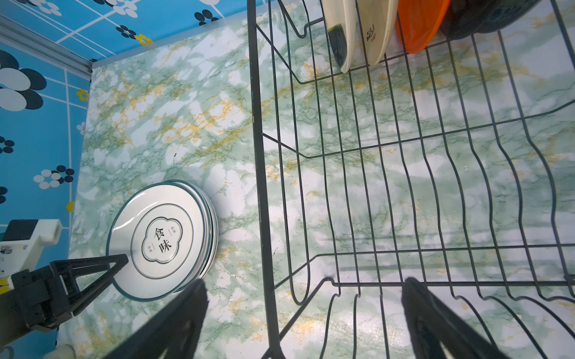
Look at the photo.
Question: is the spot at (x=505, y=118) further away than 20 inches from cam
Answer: no

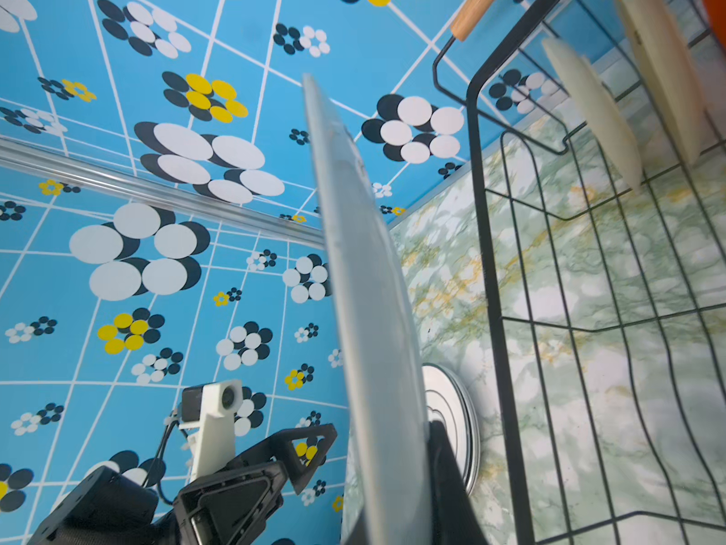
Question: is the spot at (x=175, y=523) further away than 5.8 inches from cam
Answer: yes

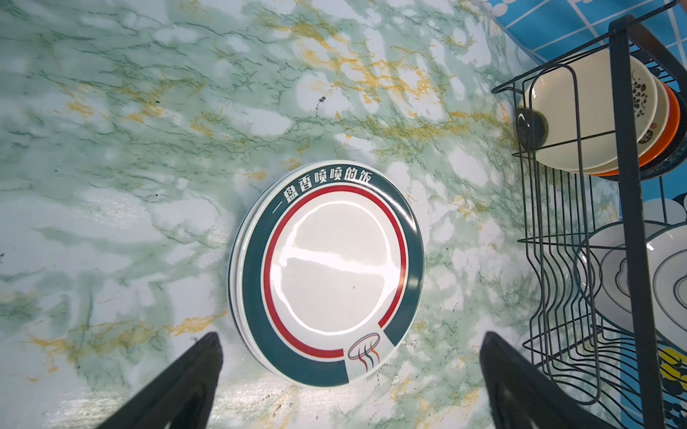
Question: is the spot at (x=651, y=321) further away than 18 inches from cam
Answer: no

